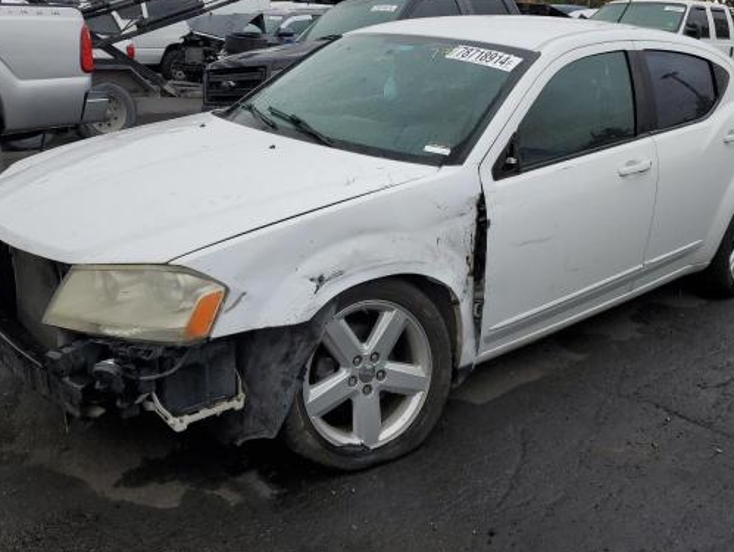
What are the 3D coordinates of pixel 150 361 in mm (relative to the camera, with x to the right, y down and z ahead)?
(-640, 252, 2341)

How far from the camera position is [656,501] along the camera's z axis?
288 cm

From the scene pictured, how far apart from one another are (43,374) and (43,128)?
4270mm

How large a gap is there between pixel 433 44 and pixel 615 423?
188 centimetres

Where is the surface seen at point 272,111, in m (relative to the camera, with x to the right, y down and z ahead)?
(-0.45, -0.78, 3.73)

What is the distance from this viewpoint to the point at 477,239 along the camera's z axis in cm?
304

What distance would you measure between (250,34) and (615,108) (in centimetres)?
932

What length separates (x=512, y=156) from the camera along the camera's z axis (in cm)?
315

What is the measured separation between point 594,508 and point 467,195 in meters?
1.21

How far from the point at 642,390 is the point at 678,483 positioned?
0.76 meters

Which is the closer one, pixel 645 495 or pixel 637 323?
pixel 645 495

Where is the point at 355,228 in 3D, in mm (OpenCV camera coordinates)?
(-40, -160, 2670)

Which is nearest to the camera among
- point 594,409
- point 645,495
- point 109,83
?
point 645,495

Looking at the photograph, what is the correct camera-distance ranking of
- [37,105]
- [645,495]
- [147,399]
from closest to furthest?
[147,399] < [645,495] < [37,105]

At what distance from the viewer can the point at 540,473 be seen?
3.02 metres

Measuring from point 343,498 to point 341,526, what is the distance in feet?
0.50

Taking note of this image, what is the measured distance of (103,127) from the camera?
8.98m

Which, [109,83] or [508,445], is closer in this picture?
[508,445]

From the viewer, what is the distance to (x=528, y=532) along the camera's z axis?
2.68 m

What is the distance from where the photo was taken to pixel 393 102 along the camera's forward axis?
3.44 metres

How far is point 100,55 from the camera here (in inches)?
376

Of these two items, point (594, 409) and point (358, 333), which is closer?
point (358, 333)

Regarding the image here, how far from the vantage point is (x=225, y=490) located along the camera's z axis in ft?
9.17
